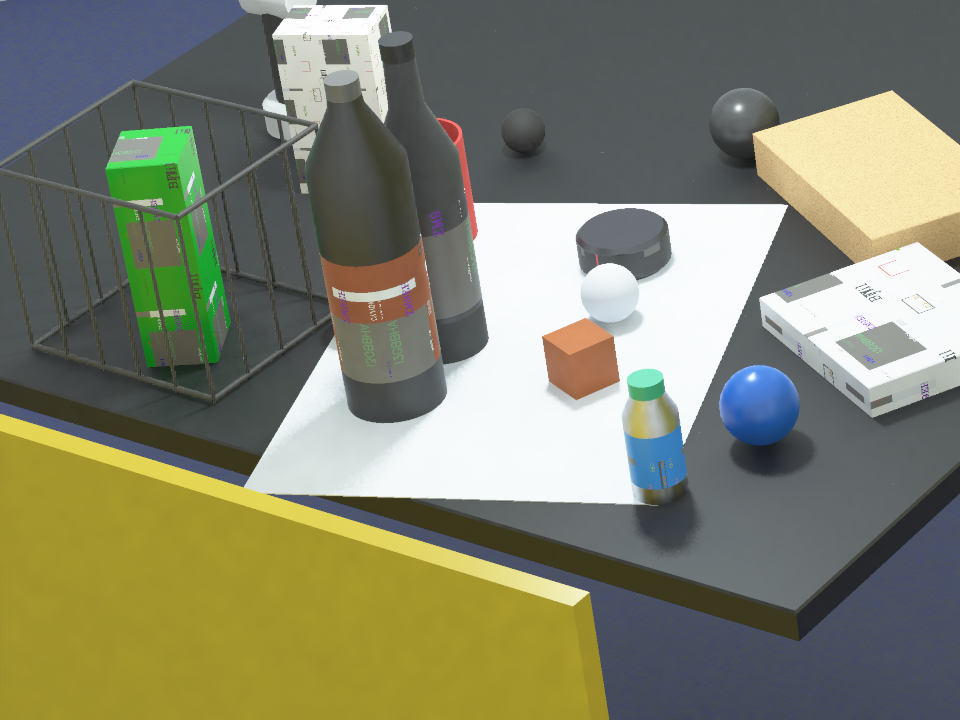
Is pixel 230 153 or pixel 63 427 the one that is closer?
pixel 230 153

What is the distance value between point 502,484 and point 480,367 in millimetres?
202

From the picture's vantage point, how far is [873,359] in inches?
131.64

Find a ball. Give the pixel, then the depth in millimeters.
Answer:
(609, 293), 3489 millimeters

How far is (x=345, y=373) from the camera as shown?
342.6cm

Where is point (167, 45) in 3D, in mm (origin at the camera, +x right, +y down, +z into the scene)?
(-454, -457, 5763)

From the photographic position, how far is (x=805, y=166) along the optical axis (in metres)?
3.633

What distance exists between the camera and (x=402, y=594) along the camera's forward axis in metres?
2.937

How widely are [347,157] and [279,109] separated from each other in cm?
62.2

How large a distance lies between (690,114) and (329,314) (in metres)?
0.474

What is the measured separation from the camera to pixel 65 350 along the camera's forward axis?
3.600 metres

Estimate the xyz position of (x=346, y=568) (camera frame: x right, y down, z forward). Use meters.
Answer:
(-0.100, 0.156, 2.965)

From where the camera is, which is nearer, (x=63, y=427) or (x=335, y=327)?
(x=335, y=327)

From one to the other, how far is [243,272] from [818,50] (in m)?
0.651

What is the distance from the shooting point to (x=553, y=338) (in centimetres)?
342.0

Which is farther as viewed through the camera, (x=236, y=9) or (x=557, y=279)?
(x=236, y=9)

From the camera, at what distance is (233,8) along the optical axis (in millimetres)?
5844

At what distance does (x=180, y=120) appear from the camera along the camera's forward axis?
4.013m

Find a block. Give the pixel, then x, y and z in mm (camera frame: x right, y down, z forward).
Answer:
(581, 358), at (87, -1, 3399)
